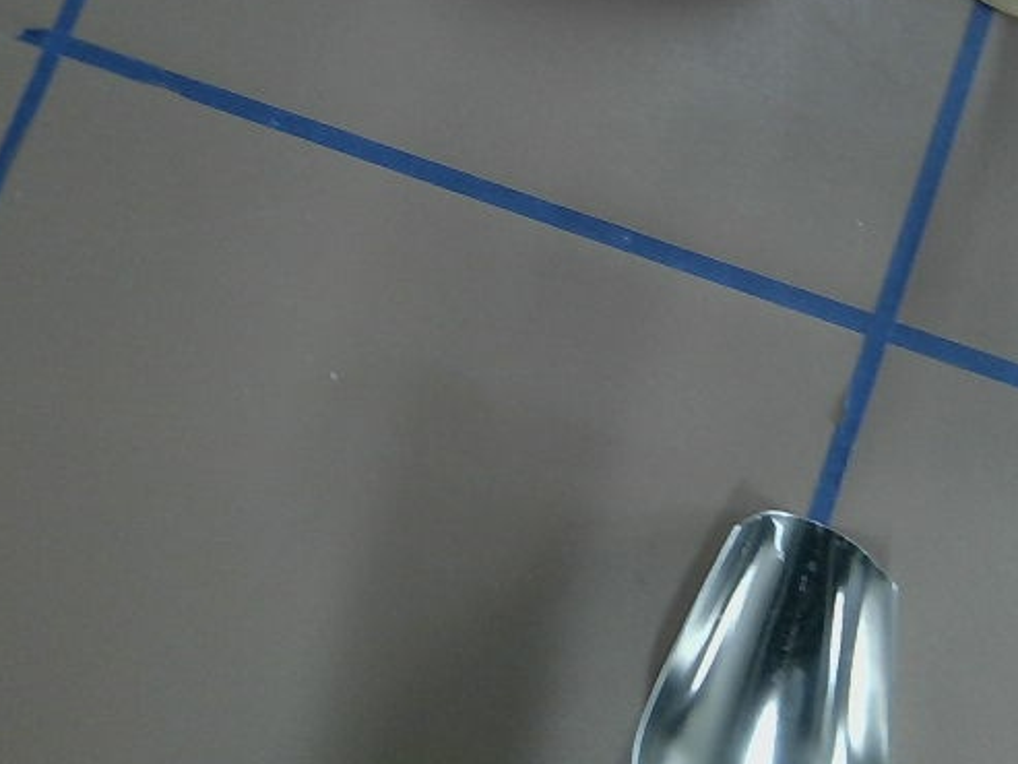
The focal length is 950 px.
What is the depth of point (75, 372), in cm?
42.6
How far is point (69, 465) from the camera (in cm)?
42.1
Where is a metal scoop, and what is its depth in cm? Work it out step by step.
Location: (762, 736)
Edge pixels: (664, 668), (889, 680)
Size in the image = √((889 − 664)² + (680 − 668)²) = 225 px
Actual size ≈ 9.3 cm
Distance from the camera = focal length × actual size ÷ size in the image = 950 × 9.3 ÷ 225 = 39.3 cm
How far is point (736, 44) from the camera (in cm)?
44.0
